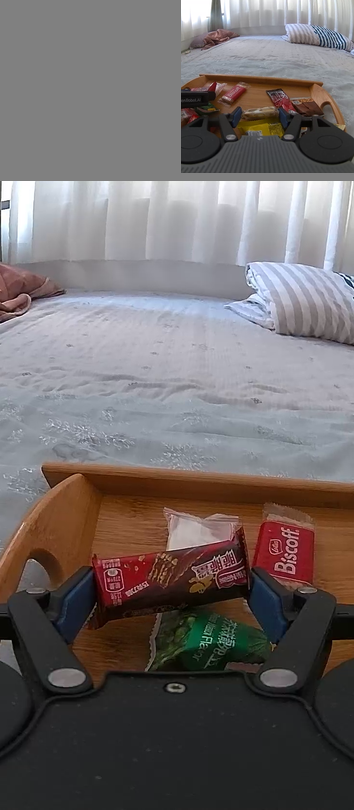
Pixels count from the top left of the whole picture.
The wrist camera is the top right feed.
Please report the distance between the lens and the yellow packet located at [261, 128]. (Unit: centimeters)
13.4 cm
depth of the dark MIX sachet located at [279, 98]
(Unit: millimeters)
200 mm
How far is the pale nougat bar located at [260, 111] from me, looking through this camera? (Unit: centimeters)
15.8 cm
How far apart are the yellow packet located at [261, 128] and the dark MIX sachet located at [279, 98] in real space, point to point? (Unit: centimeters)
8.2 cm
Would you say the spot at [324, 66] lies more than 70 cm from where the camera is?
no
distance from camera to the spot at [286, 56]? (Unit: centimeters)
48.2 cm
